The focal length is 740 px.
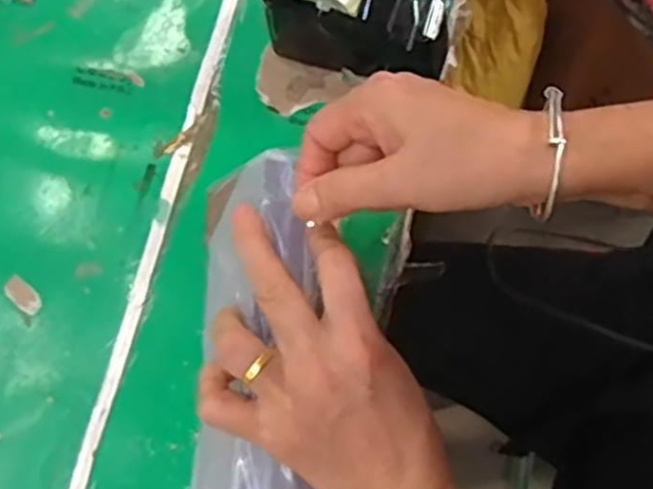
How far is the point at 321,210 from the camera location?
14.44 inches

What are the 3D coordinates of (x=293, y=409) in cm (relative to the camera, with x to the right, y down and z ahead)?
(-1.3, 7.9, 35.4)

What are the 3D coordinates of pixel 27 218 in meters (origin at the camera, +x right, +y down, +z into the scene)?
(-0.190, -0.017, 0.508)

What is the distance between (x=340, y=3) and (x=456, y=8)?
0.098 m

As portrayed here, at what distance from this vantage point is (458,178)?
331 mm

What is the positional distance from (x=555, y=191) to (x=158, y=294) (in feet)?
0.897

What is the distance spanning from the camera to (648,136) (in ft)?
1.010

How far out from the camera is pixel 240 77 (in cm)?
50.9

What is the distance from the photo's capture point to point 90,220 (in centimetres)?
50.1

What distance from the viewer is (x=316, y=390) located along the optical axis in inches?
13.79

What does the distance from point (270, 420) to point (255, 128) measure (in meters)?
0.216

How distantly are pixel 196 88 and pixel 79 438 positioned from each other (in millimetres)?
234

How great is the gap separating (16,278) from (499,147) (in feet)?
1.080

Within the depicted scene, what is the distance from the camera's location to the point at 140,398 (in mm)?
469

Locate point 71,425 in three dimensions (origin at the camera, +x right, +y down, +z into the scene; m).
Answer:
(-0.150, 0.109, 0.468)

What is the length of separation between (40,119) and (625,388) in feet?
1.401

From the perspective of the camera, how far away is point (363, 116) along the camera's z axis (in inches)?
13.78

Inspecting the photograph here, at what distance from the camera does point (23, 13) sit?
53.9cm
